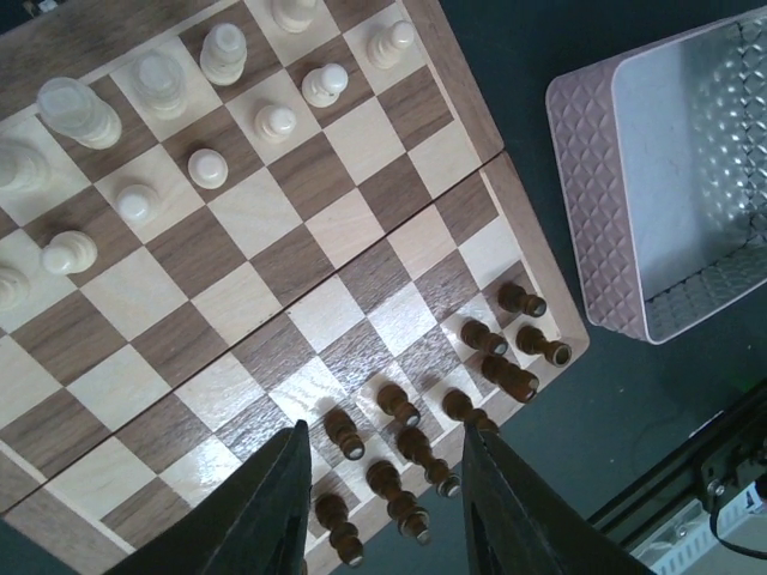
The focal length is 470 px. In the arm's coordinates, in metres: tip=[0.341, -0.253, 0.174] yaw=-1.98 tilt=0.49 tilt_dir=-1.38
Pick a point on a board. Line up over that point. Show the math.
Board: pixel (309, 282)
Going straight down, the gripper lands at: (273, 312)
Error right in the picture: about 0.017 m
Error up in the picture: about 0.013 m
Picture right, in the arm's axes = (cos(yaw), sin(yaw)) = (cos(-1.98), sin(-1.98)) = (-0.398, -0.917)
Picture up, in the arm's axes = (-sin(yaw), cos(yaw)) = (0.917, -0.398)
Move = error right * picture right + error up * picture up = 0.017 * (-0.398, -0.917) + 0.013 * (0.917, -0.398) = (0.005, -0.021) m
Target = tip + move = (0.341, -0.253) + (0.005, -0.021) = (0.346, -0.274) m
Distance to move = sqrt(0.005^2 + (-0.021)^2) = 0.022 m
Lined up before moving (within 0.02 m)? 0.022 >= 0.02, so no
